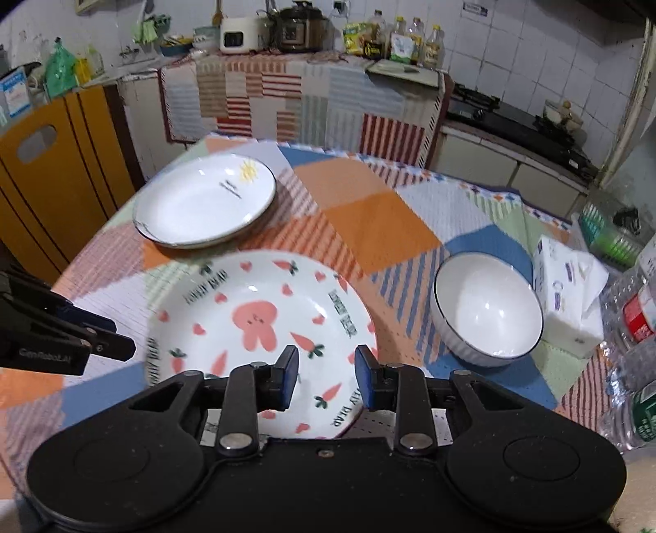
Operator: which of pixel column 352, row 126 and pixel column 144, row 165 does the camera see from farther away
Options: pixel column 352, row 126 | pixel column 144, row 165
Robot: pixel column 144, row 165
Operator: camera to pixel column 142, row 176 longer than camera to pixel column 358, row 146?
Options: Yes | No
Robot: No
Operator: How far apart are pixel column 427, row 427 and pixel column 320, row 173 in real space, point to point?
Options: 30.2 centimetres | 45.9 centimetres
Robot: 45.9 centimetres
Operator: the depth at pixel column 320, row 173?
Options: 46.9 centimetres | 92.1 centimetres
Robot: 46.9 centimetres
